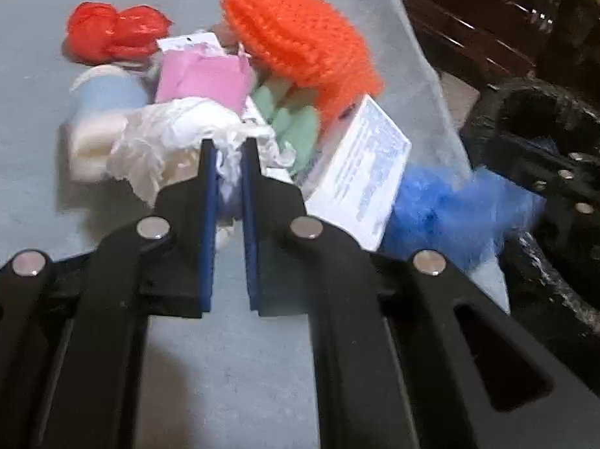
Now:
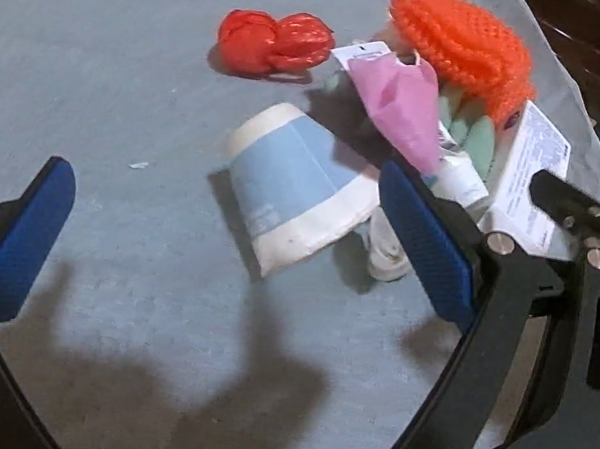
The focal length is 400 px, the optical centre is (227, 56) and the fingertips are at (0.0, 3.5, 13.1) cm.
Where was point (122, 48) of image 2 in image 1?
out of view
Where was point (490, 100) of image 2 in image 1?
[317, 91]
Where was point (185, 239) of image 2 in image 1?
[25, 209]
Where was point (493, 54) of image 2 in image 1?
[310, 44]
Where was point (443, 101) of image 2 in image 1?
[263, 91]
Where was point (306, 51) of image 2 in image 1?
[141, 41]
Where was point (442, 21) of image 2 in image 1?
[264, 14]
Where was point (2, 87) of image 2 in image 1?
out of view
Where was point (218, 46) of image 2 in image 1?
[69, 36]
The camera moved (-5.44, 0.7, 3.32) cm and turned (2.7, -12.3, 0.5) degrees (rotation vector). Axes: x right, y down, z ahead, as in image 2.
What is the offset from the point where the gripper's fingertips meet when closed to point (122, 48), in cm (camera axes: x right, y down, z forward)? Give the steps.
In image 1: out of view, so can't triangulate
Estimated depth ≈ 33.4 cm
Right of the camera ≈ -9.0 cm
Down from the camera ≈ -0.7 cm
Offset = (right, down, depth) - fingertips = (-9.0, -0.7, 33.4) - (0.0, 3.5, 13.1) = (-9.0, -4.2, 20.3) cm
Between the fingers? no
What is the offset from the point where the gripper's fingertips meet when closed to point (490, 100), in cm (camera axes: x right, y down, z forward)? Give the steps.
In image 1: (317, 91)
Lens distortion: too large to triangulate
Estimated depth ≈ 24.0 cm
Right of the camera ≈ 18.8 cm
Down from the camera ≈ 3.2 cm
Offset = (right, down, depth) - fingertips = (18.8, 3.2, 24.0) - (0.0, 3.5, 13.1) = (18.8, -0.3, 10.9) cm
Between the fingers? no
